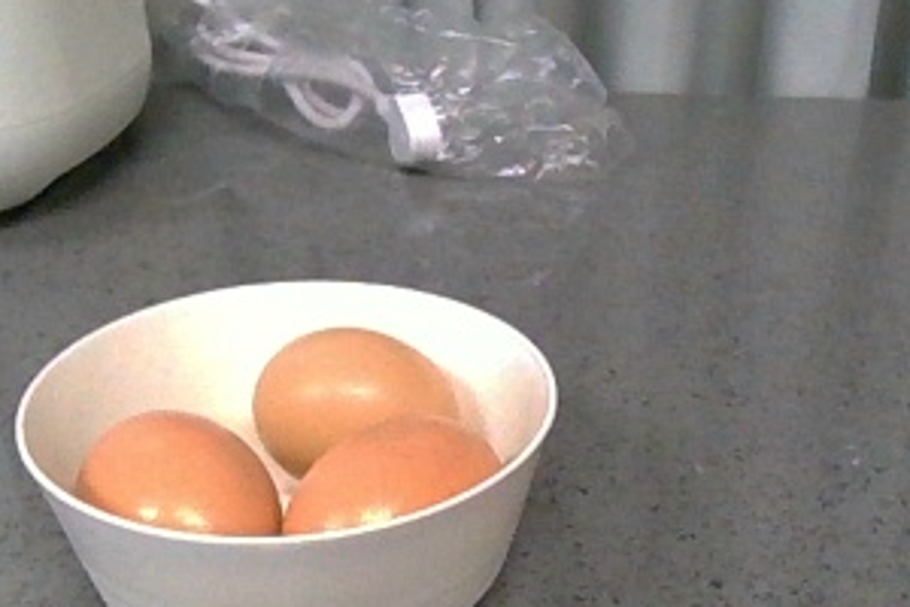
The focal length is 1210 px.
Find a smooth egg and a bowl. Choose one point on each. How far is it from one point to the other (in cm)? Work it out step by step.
Smooth egg: at (165, 468), depth: about 25.5 cm
Bowl: at (329, 599), depth: about 23.5 cm
Difference across the image: about 4.5 cm
Depth difference = 25.5 - 23.5 = 2.0 cm
Straight-line distance = sqrt(difference across the image^2 + depth difference^2) = sqrt(4.5^2 + 2.0^2) = 4.9 cm
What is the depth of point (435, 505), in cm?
23.1
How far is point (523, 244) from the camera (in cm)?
48.3
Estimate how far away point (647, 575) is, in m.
0.29
